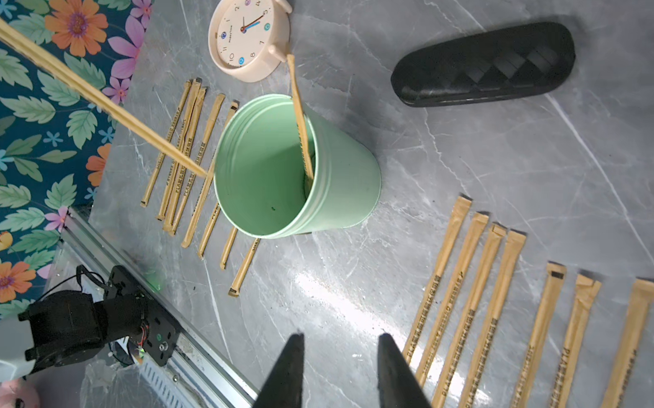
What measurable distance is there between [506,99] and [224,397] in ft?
1.693

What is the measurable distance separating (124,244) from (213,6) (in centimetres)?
44.4

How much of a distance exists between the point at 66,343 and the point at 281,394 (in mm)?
494

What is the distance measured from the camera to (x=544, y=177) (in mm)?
268

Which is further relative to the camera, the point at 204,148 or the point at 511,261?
the point at 204,148

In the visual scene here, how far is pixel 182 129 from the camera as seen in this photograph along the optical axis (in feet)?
1.606

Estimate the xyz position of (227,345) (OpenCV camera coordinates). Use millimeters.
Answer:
(-148, 197, 434)

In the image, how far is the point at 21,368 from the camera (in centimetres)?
36.3

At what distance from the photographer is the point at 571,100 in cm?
26.0

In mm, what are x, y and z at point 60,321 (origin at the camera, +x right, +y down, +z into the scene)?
(-371, 152, 407)

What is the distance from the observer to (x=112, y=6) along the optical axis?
1.814 ft

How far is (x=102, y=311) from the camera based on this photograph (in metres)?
0.454

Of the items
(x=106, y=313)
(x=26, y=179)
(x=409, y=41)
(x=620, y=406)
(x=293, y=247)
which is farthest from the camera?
(x=26, y=179)

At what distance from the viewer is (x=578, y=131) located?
0.844 ft

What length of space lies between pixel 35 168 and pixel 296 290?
1.985 feet

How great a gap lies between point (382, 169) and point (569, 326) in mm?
223

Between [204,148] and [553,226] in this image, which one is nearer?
[553,226]

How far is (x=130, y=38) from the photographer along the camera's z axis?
0.598 metres

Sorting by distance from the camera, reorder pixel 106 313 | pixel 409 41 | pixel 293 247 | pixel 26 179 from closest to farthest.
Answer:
pixel 409 41 < pixel 293 247 < pixel 106 313 < pixel 26 179

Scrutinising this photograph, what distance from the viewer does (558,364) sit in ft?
0.857

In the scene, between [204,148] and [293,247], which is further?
[204,148]

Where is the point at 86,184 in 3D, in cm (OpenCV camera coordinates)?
(-55.2, -4.4, 65.5)

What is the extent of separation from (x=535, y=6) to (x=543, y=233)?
8.40 inches
